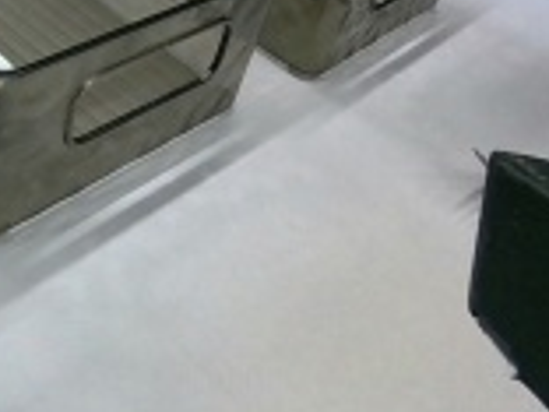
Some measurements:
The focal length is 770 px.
farther from lens, the point at x=293, y=142 or the point at x=121, y=128: the point at x=293, y=142
distance from camera to the point at x=142, y=262: 10.9 inches
range to the point at x=79, y=286: 10.2 inches
sensor-to-point at x=19, y=403 distance: 8.8 inches
